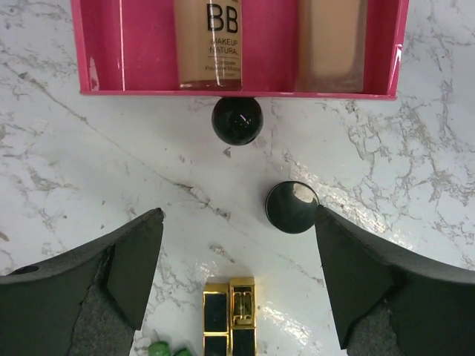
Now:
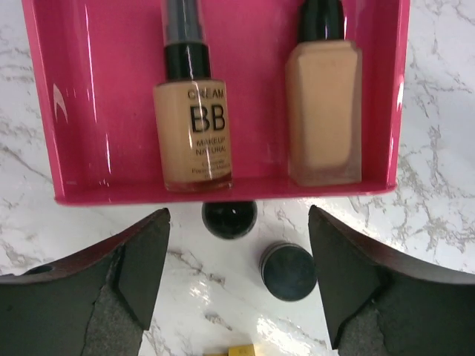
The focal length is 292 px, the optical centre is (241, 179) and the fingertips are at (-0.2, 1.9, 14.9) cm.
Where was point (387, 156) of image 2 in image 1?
[389, 66]
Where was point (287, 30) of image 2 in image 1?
out of view
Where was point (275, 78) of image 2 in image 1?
out of view
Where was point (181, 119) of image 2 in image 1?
[198, 16]
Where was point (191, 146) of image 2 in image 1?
[206, 43]
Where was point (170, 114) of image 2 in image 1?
[188, 12]
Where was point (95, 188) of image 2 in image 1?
[115, 89]
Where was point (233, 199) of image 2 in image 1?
[241, 96]
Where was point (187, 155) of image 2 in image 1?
[201, 52]
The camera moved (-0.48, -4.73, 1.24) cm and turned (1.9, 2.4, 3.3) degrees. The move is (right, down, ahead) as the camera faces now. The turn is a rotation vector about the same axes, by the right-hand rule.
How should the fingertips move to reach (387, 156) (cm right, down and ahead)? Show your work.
Same point in image 1: (389, 66)
Lens distortion: small
Without the rotation = (389, 66) rotated by (-1.9, -2.4, -3.3) degrees = (366, 71)
Shift in y = 71 − 156 = -85 px
Pixels from centre = 71 − 179 = -108 px
Depth = (focal length × move down − pixels from centre × move ahead) / shift = (292 × (-4.73) − (-108) × 1.24) / (-85) = (-1381.16 − (-133.92)) / (-85) = -1247.24 / (-85) = 14.7 cm
Right of the camera = (x − centre x) × depth / focal length = (387 − 241) × 14.7 / 292 = 7.3 cm
Down from the camera = (y − centre y) × depth / focal length = (156 − 179) × 14.7 / 292 = -1.2 cm
Offset = (right, down, depth) − fingertips = (7.3, -1.2, 14.7) − (-0.2, 1.9, 14.9) = (7.5, -3.1, -0.2) cm
Between the fingers? no
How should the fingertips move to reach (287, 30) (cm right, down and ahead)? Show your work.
Same point in image 1: out of view, so can't triangulate
Depth by eye ≈ 15.7 cm
Right of the camera = (x − centre x) × depth / focal length = (287 − 241) × 15.7 / 292 = 2.5 cm
Down from the camera = (y − centre y) × depth / focal length = (30 − 179) × 15.7 / 292 = -8.0 cm
Offset = (right, down, depth) − fingertips = (2.5, -8.0, 15.7) − (-0.2, 1.9, 14.9) = (2.7, -9.9, 0.8) cm
Between the fingers? no
